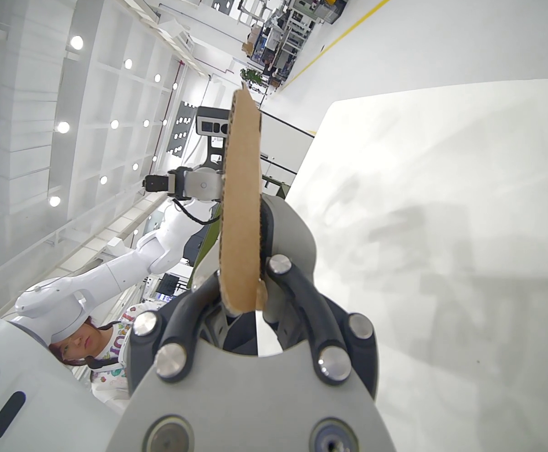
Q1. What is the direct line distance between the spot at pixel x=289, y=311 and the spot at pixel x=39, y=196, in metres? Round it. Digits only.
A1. 5.77

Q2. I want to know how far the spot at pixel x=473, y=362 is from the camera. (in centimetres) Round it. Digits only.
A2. 16

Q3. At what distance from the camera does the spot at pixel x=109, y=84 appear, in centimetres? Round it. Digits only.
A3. 397

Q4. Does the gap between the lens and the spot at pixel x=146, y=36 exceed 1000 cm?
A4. no

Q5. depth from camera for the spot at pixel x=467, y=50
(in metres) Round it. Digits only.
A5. 0.83

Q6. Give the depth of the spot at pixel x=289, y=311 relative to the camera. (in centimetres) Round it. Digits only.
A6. 8

